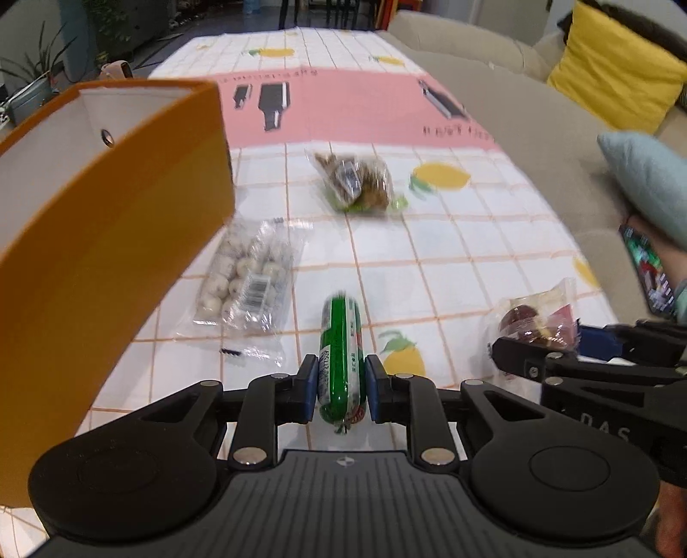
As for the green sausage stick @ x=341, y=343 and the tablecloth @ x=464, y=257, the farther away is the tablecloth.
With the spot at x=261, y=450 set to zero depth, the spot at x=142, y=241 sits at 4.0 inches.
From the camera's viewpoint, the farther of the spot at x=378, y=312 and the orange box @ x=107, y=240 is the spot at x=378, y=312.
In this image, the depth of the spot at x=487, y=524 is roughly 1.6 inches.
